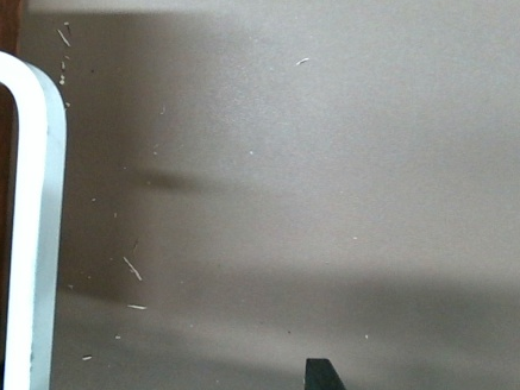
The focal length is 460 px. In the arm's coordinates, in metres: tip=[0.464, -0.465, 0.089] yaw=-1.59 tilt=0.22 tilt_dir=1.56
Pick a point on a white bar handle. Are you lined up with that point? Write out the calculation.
White bar handle: at (42, 143)
Spot straight below the gripper: (220, 289)
Error right in the picture ≈ -0.014 m
Error up in the picture ≈ 0.080 m
Picture right, in the arm's axes = (cos(yaw), sin(yaw)) = (cos(-1.59), sin(-1.59)) = (-0.019, -1.000)
Picture up, in the arm's axes = (-sin(yaw), cos(yaw)) = (1.000, -0.019)
Move = error right · picture right + error up · picture up = -0.014 · (-0.019, -1.000) + 0.080 · (1.000, -0.019) = (0.080, 0.012) m
Target = tip + move = (0.464, -0.465) + (0.080, 0.012) = (0.544, -0.453) m
Length of the move = √(0.080² + 0.012²) = 0.081 m
Lined up (within 0.02 m)? 0.081 ≥ 0.02, so no
